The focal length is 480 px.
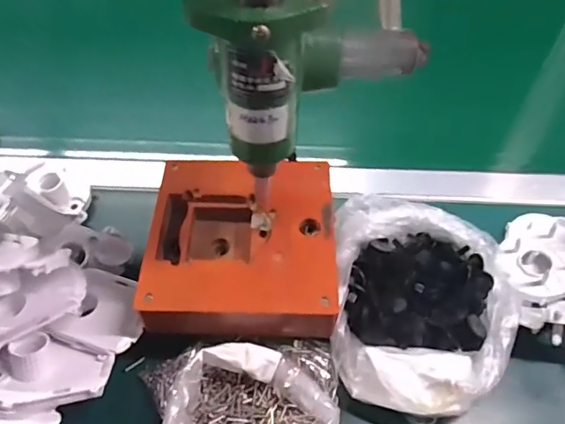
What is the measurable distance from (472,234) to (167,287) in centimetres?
27.4

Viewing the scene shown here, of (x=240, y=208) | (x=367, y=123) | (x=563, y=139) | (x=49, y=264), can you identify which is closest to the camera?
(x=49, y=264)

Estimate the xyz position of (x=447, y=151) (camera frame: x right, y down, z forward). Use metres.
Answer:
(0.390, -0.142, 1.158)

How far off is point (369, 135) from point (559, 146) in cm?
40.6

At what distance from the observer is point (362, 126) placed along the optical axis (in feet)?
3.93

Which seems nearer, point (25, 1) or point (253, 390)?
point (253, 390)

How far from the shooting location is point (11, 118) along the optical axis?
1577 millimetres

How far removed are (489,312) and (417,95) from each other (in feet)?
2.71

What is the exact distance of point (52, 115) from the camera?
5.527 ft

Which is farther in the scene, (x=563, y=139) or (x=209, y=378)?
(x=563, y=139)

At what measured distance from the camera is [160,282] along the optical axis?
36.3 centimetres

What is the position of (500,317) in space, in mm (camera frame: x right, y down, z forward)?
(174, 84, 391)

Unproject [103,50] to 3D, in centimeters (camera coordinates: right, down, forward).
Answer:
(-65.2, -58.7, 172.3)

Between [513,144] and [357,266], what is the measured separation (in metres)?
0.82

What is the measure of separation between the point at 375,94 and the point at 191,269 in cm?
89.1

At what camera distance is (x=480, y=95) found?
106.9 centimetres

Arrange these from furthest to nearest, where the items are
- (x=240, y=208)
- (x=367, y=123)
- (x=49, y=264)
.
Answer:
(x=367, y=123), (x=240, y=208), (x=49, y=264)

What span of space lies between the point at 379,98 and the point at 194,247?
853 millimetres

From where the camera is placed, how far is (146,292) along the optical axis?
355mm

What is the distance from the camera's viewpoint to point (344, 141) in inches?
48.32

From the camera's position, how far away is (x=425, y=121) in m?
1.15

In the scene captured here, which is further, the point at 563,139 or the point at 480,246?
the point at 563,139

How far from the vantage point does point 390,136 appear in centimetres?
119.2
